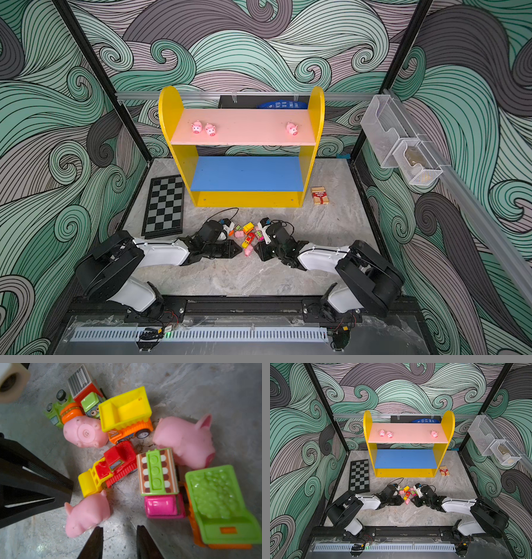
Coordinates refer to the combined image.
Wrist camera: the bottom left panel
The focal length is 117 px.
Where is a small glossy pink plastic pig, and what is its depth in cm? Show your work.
Position in the image: (86, 513)
Edges: (66, 521), (109, 506)
Apparent size = sqrt((109 - 66)**2 + (521 - 506)**2) = 46 px
True size ~ 4.4 cm
Depth = focal length * true size / apparent size = 117 * 4.4 / 46 = 11.2 cm
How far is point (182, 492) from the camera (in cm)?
9.0
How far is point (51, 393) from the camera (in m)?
0.19
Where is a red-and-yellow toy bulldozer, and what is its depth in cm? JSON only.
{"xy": [117, 461], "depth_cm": 9.5}
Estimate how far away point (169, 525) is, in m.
0.10
